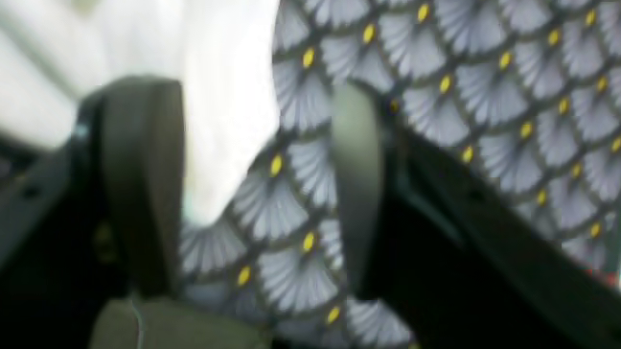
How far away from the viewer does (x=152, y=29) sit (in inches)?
6.50

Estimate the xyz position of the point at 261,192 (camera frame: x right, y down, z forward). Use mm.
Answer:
(-18, 6, 186)

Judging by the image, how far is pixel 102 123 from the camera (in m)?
0.082

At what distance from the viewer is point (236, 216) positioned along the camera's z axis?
0.596ft

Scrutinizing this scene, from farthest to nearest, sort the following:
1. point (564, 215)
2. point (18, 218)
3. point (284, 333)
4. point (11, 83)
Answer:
point (564, 215), point (284, 333), point (11, 83), point (18, 218)

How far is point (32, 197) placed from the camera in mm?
78

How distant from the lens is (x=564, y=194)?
0.787 feet

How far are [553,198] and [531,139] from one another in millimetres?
29

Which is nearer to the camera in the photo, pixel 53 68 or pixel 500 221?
pixel 500 221

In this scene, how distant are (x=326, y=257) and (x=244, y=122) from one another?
0.059 meters

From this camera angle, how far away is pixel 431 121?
212 millimetres

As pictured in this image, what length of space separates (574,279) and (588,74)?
0.203 meters

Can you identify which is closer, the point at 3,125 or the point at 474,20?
the point at 3,125

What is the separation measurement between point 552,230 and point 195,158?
0.521 feet

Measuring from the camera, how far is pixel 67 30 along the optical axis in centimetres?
15.3

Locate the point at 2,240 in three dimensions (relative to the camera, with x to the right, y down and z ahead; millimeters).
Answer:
(-42, 9, 68)

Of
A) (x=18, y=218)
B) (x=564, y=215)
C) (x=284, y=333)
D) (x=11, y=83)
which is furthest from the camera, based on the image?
(x=564, y=215)

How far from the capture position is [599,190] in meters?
0.248

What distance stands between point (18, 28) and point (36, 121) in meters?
0.028

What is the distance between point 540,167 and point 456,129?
45 millimetres

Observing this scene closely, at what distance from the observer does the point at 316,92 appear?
0.193 metres

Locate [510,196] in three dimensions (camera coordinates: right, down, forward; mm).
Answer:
(81, 9, 227)

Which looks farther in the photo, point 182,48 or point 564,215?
point 564,215
